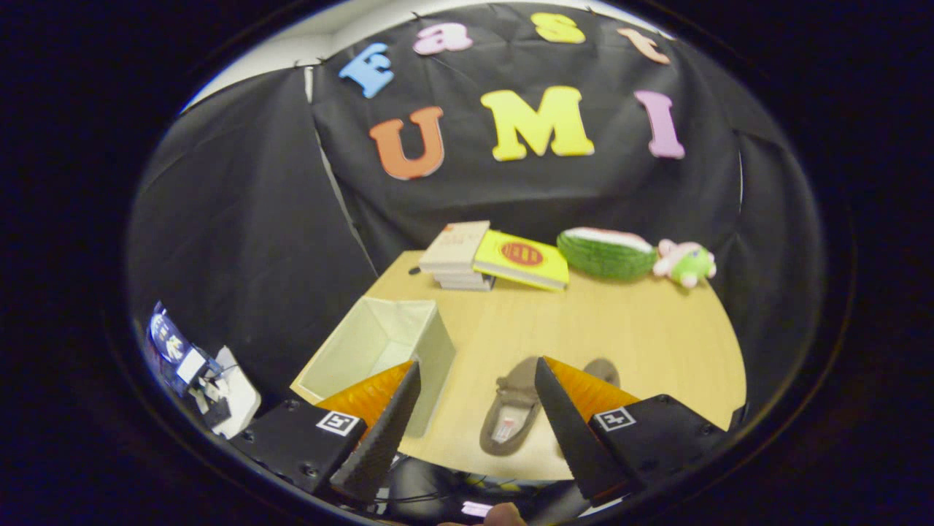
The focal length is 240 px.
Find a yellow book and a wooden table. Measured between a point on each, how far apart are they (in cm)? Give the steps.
Yellow book: at (522, 259), depth ≈ 63.7 cm
Wooden table: at (620, 321), depth ≈ 46.8 cm
Difference across the image ≈ 26.6 cm
Depth difference = 63.7 - 46.8 = 16.9 cm
Distance = √(difference across the image² + depth difference²) = √(26.6² + 16.9²) = 31.5 cm
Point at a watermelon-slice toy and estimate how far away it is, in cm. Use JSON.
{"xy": [606, 253], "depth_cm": 55.5}
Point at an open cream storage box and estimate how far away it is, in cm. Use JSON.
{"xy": [380, 342], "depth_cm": 51.1}
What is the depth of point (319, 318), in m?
0.950
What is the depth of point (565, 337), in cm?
47.9
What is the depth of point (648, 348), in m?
0.386
